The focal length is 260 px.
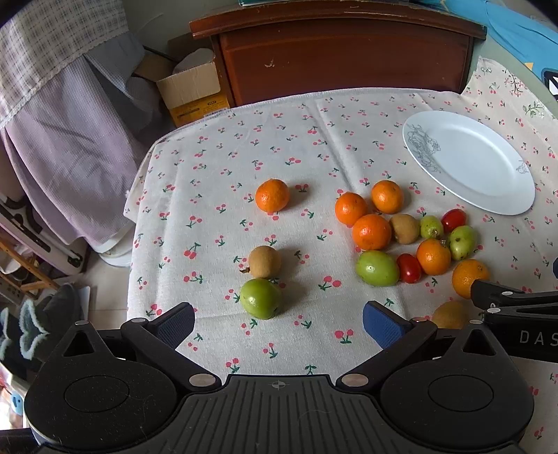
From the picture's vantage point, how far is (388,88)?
1.182 ft

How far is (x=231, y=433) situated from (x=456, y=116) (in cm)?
44.8

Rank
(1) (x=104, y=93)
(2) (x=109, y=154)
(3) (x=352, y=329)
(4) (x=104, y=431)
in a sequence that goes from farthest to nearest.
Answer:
(2) (x=109, y=154)
(1) (x=104, y=93)
(3) (x=352, y=329)
(4) (x=104, y=431)

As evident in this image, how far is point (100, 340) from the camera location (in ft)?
0.23

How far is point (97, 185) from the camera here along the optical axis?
0.44 meters

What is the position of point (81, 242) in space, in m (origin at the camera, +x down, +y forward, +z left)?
(0.005, 0.665, 0.641)

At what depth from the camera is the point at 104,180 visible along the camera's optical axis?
0.44 metres

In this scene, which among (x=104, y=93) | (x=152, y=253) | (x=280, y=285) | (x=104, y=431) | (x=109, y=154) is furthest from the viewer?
(x=109, y=154)

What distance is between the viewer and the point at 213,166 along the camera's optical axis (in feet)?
1.00

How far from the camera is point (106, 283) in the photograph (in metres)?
0.63

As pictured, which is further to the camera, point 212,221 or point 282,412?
point 212,221

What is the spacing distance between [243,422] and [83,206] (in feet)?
1.89

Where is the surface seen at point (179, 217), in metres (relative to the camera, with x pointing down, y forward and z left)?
(-0.026, 0.262, 0.107)

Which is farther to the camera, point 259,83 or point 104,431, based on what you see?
point 259,83

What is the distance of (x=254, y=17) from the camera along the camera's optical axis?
24.3 cm

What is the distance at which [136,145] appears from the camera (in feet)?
1.43

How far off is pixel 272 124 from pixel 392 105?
0.19m

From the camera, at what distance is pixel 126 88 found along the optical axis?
1.176 ft

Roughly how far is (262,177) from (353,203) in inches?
4.40

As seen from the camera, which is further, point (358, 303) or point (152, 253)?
point (152, 253)

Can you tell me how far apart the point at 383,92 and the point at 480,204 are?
10.35 inches

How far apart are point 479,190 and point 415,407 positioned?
289mm

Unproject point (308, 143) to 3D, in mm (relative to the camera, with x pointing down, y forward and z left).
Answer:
(-121, 307, -36)
